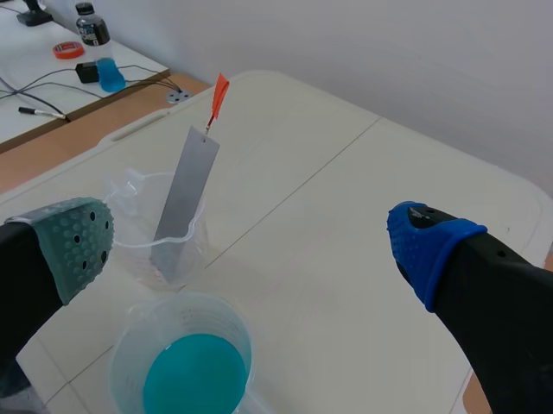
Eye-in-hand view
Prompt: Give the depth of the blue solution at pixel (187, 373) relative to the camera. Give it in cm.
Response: Roughly 27 cm.

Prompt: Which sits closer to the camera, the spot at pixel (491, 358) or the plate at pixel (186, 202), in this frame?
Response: It looks like the spot at pixel (491, 358) is nearer.

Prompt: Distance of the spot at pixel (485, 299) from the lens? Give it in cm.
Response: About 7 cm.

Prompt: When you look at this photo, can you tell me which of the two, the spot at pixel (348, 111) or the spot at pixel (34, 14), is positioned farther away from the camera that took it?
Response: The spot at pixel (34, 14) is the farther one.

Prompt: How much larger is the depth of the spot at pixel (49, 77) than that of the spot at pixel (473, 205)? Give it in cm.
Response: 60 cm farther.

